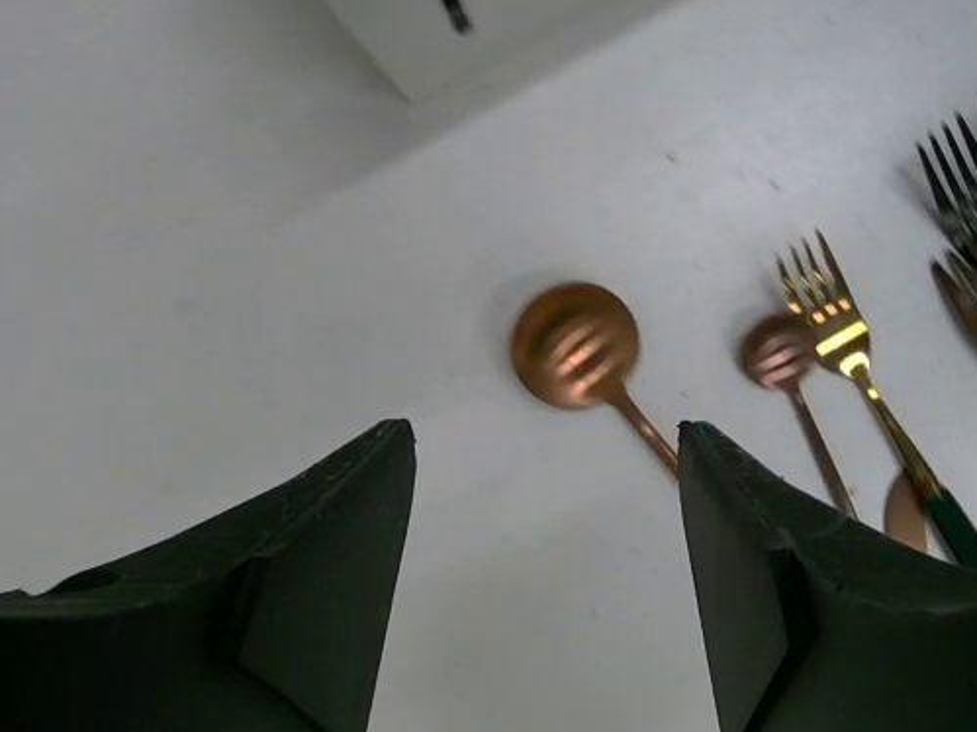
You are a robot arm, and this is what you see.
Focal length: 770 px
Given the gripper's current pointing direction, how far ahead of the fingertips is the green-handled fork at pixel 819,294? 12.1 cm or so.
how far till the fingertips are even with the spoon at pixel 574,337 I'd say 10.1 cm.
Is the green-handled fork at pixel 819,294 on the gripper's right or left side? Going by the photo, right.
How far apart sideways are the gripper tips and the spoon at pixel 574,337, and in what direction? My estimate is 0.8 cm right.
